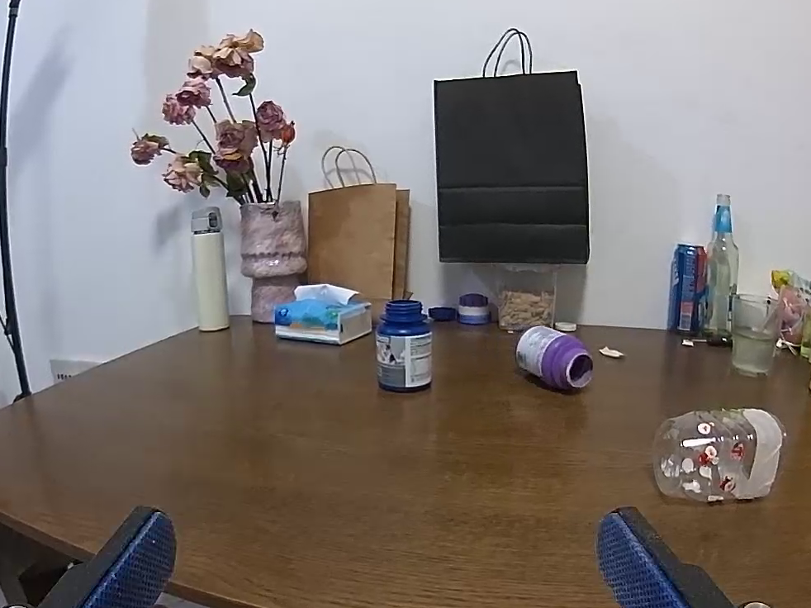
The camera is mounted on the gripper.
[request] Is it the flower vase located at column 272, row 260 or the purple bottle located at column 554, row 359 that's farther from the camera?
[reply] The flower vase.
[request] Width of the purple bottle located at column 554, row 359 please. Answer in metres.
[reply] 0.06 m or so.
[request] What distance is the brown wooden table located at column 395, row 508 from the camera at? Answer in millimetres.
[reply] Close to 341 mm.
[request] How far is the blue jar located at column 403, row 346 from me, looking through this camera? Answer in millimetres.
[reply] Somewhere near 553 mm.
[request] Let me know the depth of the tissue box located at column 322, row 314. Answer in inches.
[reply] It's about 31 in away.
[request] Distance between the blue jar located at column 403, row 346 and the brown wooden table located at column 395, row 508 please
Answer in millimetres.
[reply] About 243 mm, straight-line.
